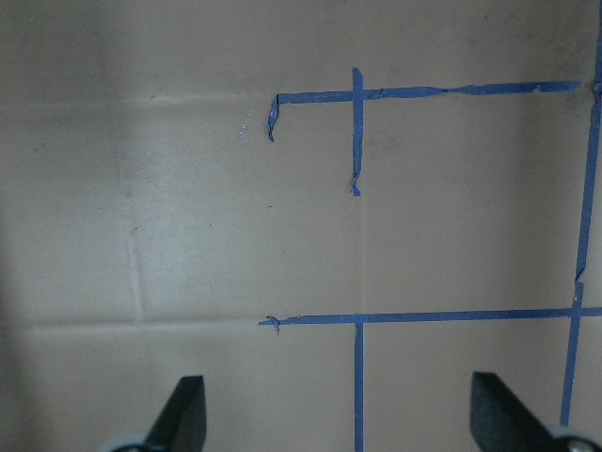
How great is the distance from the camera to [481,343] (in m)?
0.497

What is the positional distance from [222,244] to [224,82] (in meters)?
0.169

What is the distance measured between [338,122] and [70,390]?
44.3cm

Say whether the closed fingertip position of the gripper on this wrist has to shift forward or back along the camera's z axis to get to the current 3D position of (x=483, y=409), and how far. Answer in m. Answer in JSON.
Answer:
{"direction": "back", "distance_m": 0.025}

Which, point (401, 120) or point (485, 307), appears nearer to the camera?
point (401, 120)

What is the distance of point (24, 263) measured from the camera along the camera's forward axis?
48.8 centimetres

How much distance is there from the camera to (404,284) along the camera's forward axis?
0.484 metres

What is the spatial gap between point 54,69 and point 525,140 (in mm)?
485

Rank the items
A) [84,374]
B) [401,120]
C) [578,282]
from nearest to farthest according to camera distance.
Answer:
[401,120] < [578,282] < [84,374]

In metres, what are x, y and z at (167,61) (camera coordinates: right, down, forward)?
(-0.135, -0.165, 0.438)

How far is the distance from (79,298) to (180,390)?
423 mm

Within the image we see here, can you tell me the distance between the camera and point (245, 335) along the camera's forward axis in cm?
50.2

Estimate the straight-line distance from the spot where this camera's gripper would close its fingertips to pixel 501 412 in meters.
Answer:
0.058

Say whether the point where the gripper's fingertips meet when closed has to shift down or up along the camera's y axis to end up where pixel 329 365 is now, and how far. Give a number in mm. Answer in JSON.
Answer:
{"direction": "down", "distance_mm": 104}

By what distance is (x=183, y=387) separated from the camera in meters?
0.137

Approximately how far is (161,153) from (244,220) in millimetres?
111

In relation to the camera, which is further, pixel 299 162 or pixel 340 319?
pixel 340 319

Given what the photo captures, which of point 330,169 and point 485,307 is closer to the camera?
point 330,169

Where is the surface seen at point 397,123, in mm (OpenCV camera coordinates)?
(96, -104, 447)

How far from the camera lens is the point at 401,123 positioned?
447 mm

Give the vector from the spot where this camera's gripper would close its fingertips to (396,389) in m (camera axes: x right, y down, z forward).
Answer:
(0.098, 0.134, 0.352)

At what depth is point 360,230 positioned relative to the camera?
1.547 feet

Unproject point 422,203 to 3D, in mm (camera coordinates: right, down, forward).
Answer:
(127, -23, 464)

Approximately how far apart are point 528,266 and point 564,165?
11.3 cm

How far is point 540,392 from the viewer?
509 mm

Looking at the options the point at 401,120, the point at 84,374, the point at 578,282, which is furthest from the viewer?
the point at 84,374

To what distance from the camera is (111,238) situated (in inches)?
18.87
